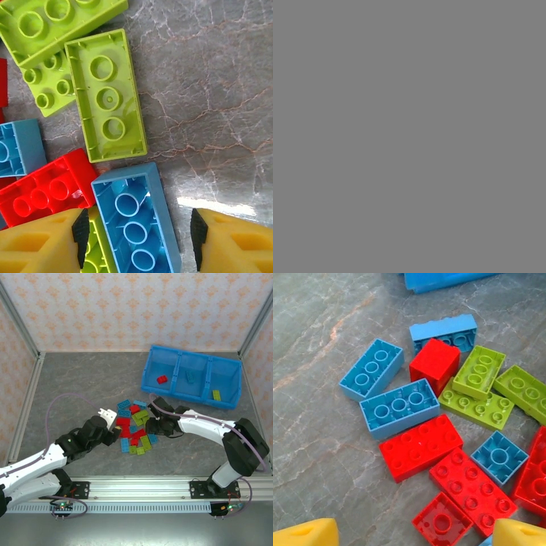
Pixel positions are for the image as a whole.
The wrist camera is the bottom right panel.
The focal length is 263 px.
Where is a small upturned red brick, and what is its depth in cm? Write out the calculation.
Pixel: (442, 523)
Opposite edges: (425, 507), (458, 540)
Size in the image = √((458 - 425)² + (540 - 507)²) = 47 px
Physical size ≈ 3.3 cm
Depth = focal length · physical size / size in the image = 263 · 3.3 / 47 = 18.5 cm
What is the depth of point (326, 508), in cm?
21.7
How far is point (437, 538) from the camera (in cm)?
18.6
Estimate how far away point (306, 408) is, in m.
0.26
